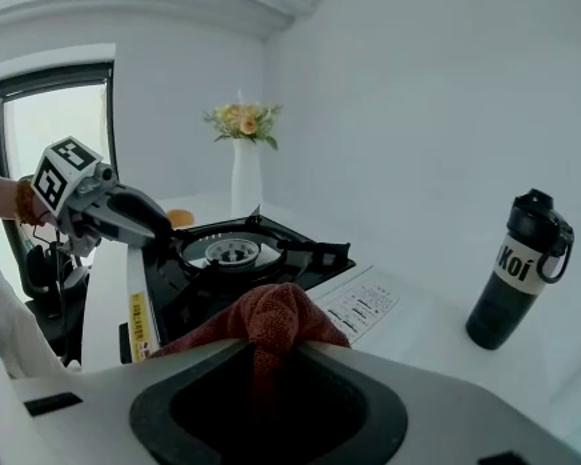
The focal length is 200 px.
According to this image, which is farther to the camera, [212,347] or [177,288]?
[177,288]

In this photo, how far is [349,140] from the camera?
37.42 inches

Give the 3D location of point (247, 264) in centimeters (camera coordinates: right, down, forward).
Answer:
(-5.0, 3.7, 22.5)

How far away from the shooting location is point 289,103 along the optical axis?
118.6 cm

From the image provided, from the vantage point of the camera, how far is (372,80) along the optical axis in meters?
0.778

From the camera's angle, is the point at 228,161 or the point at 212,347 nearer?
the point at 212,347

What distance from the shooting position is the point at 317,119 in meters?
1.064

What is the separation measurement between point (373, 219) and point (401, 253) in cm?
20.7

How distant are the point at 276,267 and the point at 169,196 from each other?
1.285 meters

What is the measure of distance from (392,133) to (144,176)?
138.6 cm

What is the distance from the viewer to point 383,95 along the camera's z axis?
2.511 ft

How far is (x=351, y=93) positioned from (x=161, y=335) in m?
1.146

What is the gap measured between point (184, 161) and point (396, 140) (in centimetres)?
122.3

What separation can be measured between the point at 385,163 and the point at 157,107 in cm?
131.1

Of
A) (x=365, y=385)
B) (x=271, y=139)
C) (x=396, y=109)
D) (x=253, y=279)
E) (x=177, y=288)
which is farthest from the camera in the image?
(x=396, y=109)

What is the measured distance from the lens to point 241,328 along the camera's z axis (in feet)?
0.328

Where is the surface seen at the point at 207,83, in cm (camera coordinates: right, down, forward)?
(-52.8, -100.2, 109.3)

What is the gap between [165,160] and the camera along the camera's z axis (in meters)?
1.108

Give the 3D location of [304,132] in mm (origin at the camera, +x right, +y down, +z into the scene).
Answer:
(92, -610, 1162)

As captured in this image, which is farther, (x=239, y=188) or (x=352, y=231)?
(x=352, y=231)

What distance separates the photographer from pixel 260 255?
25.0 cm

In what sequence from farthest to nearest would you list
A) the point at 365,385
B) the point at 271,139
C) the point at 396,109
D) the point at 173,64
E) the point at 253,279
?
the point at 173,64 → the point at 396,109 → the point at 271,139 → the point at 253,279 → the point at 365,385

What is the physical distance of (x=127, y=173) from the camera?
0.988 metres
